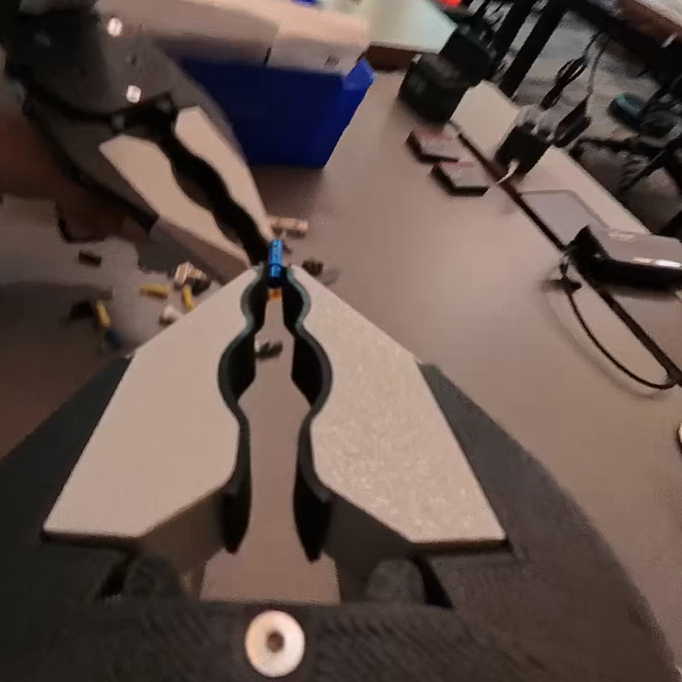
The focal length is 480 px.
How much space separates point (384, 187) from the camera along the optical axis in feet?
1.68

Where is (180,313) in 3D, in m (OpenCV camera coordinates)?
(-0.116, -0.021, 0.329)

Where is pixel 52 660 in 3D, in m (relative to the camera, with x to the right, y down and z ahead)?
(-0.029, 0.032, 0.047)

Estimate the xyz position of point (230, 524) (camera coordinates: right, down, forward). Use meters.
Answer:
(-0.017, 0.027, 0.073)

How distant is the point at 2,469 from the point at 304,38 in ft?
1.27

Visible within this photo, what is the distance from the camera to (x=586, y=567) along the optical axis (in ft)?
0.22

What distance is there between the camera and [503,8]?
3284 mm

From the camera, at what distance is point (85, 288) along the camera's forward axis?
31.2 cm

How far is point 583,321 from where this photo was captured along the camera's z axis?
47.0cm

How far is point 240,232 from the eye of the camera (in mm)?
234

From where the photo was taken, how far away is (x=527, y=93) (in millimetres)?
2896

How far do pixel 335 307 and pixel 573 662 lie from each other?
0.241ft

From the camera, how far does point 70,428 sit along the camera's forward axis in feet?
0.25

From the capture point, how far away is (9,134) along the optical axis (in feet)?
0.71

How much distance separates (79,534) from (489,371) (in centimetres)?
37.4
